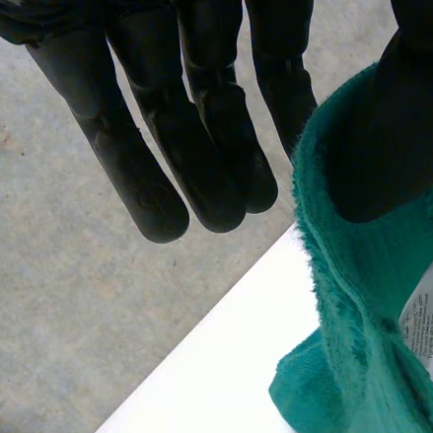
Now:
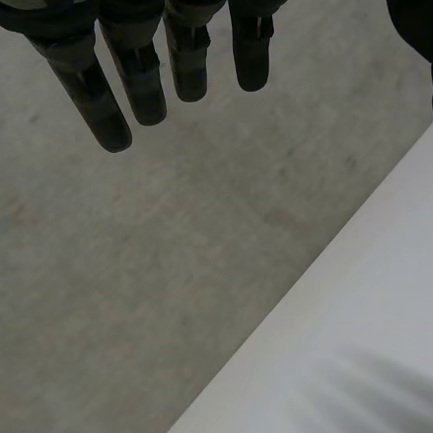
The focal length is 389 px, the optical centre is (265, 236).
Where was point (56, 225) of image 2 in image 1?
[44, 158]
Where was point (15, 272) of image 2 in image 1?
[1, 205]
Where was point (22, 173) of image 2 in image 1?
[7, 100]
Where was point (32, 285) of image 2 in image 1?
[19, 219]
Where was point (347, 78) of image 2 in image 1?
[351, 22]
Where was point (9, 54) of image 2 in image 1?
out of view
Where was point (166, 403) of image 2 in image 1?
[154, 341]
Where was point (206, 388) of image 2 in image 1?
[194, 328]
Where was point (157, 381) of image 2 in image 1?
[146, 319]
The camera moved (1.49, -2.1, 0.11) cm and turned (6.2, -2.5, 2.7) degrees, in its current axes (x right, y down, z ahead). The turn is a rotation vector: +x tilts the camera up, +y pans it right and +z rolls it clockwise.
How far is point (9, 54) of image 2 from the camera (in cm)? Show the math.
In image 1: out of view, so can't triangulate
Depth by eye ≈ 58.4 cm
